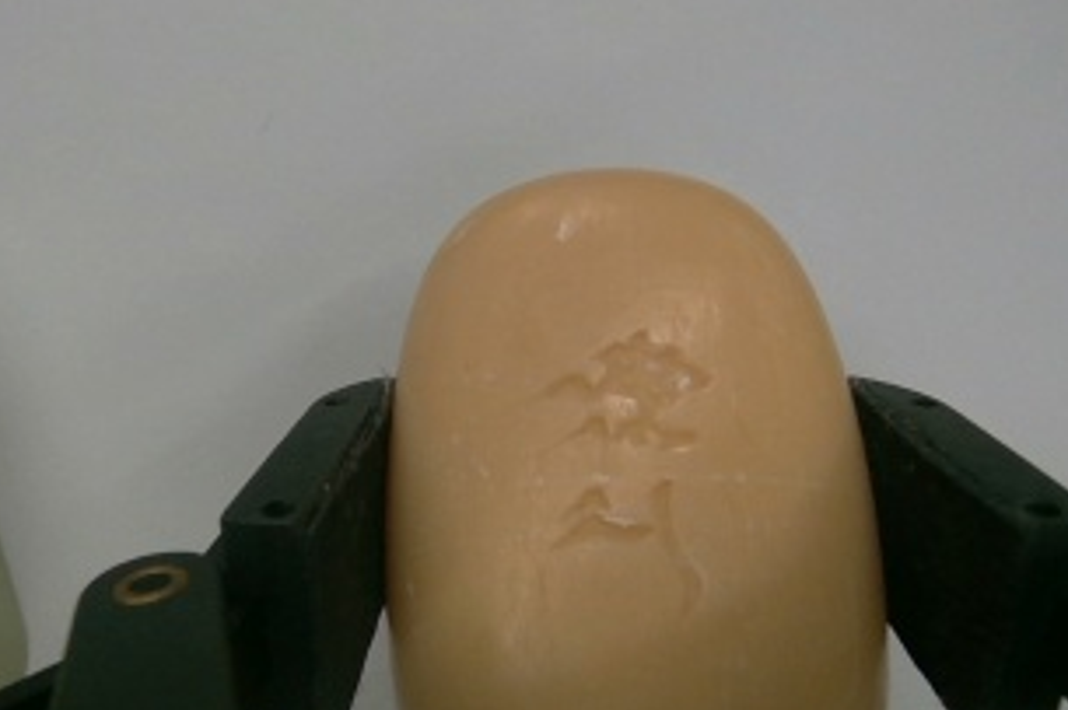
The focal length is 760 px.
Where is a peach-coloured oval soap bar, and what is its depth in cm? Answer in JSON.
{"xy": [639, 606], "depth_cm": 7.1}
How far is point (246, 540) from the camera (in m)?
0.066
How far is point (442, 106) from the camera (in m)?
0.193
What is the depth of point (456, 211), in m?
0.178
